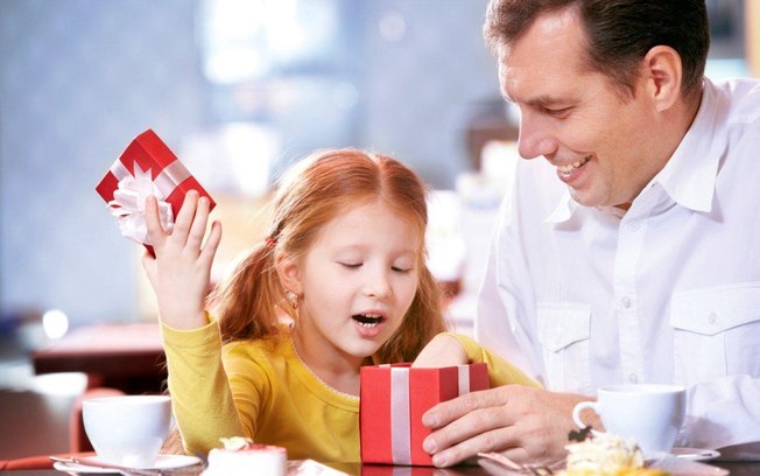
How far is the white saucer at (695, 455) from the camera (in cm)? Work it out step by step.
Opposite edges: (670, 452), (720, 456)
Real span ≈ 5.0 cm
Span in the image = sqrt((720 - 670)^2 + (456 - 452)^2) = 50 px
Focal length ≈ 2020 px
Depth = focal length * real span / span in the image = 2020 * 5.0 / 50 = 202.0 cm
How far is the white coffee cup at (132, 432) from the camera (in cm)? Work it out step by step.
Opposite edges: (83, 422), (171, 422)
Real span ≈ 8.6 cm
Span in the image = 171 - 83 = 88 px
Depth = focal length * real span / span in the image = 2020 * 8.6 / 88 = 197.4 cm
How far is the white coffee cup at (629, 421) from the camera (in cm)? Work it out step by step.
Opposite edges: (572, 414), (684, 421)
Real span ≈ 10.9 cm
Span in the image = sqrt((684 - 572)^2 + (421 - 414)^2) = 112 px
Depth = focal length * real span / span in the image = 2020 * 10.9 / 112 = 196.6 cm
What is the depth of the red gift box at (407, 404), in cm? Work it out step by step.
Opposite edges: (359, 387), (489, 387)
Real span ≈ 13.4 cm
Span in the image = 489 - 359 = 130 px
Depth = focal length * real span / span in the image = 2020 * 13.4 / 130 = 208.2 cm
